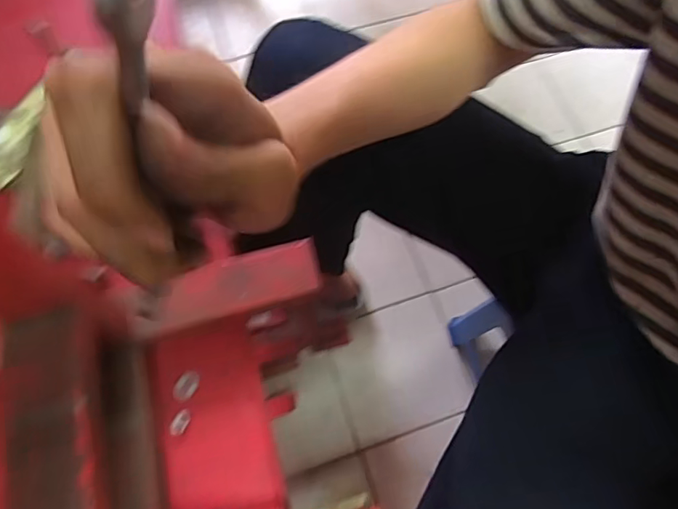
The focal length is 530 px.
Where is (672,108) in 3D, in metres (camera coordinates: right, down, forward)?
(0.199, -0.087, 0.308)

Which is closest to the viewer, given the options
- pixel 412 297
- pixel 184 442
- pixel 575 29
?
pixel 575 29

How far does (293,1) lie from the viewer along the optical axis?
1234 mm

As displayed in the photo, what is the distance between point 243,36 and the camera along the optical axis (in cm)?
118.0

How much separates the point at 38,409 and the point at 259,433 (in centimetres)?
14.4

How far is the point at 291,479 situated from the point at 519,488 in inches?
19.43

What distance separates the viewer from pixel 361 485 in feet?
2.579

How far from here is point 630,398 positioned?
0.401m

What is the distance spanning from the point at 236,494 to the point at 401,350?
561mm

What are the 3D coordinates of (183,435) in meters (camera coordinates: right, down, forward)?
(-0.103, 0.120, 0.359)

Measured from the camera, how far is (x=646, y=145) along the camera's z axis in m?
0.334

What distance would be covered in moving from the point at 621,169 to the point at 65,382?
36.4 cm

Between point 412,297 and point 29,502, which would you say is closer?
point 29,502

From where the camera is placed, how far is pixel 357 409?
32.50 inches

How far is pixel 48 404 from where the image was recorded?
0.262 m

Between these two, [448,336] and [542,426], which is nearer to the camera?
[542,426]

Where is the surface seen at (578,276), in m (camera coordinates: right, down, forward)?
(0.240, 0.022, 0.521)

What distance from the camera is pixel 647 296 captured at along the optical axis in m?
0.413

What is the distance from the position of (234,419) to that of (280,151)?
247 mm

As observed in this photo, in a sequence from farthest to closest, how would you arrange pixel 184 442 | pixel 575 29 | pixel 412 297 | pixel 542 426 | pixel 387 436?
1. pixel 412 297
2. pixel 387 436
3. pixel 542 426
4. pixel 184 442
5. pixel 575 29

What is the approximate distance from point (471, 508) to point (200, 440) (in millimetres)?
197

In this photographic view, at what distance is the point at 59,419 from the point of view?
0.256 meters

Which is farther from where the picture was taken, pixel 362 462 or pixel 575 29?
pixel 362 462
